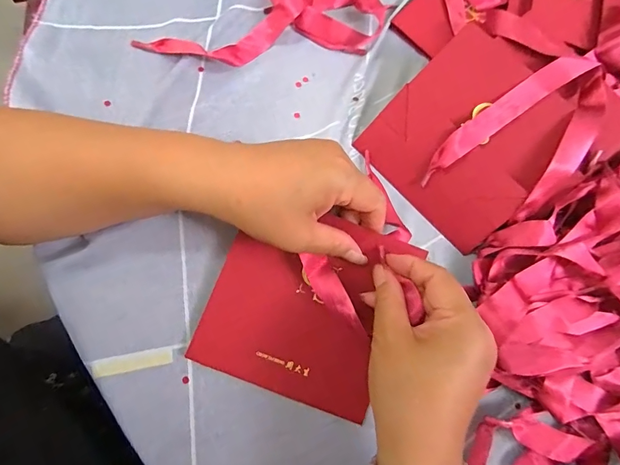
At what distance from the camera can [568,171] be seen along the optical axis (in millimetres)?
304

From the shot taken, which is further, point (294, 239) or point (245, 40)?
point (245, 40)

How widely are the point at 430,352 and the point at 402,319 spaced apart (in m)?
0.026

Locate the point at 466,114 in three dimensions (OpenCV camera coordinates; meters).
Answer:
(0.132, -0.099, 0.324)

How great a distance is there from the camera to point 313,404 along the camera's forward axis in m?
0.286

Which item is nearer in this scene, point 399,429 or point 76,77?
point 399,429

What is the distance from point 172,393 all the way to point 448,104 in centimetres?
31.8

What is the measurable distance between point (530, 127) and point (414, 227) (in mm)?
121

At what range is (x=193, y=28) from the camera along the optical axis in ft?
1.191

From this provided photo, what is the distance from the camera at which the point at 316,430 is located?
28.5 centimetres

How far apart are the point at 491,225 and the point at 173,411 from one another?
28.7 centimetres

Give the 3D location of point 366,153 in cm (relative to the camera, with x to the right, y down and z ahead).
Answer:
(5.1, -7.1, 34.3)

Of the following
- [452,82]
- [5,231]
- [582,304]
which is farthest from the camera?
[452,82]

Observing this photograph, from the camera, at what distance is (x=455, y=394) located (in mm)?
205

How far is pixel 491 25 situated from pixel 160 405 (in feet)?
1.352

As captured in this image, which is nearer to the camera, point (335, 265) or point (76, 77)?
point (335, 265)

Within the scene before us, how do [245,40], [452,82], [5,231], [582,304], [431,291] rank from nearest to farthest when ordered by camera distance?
1. [431,291]
2. [5,231]
3. [582,304]
4. [452,82]
5. [245,40]

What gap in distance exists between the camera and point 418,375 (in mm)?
212

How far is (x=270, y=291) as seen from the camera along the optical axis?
29.2 centimetres

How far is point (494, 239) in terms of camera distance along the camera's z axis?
1.035 feet

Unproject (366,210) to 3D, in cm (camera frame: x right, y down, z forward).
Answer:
(3.8, -1.5, 25.9)

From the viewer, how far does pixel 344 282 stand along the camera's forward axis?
290 millimetres

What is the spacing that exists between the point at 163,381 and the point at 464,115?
319mm
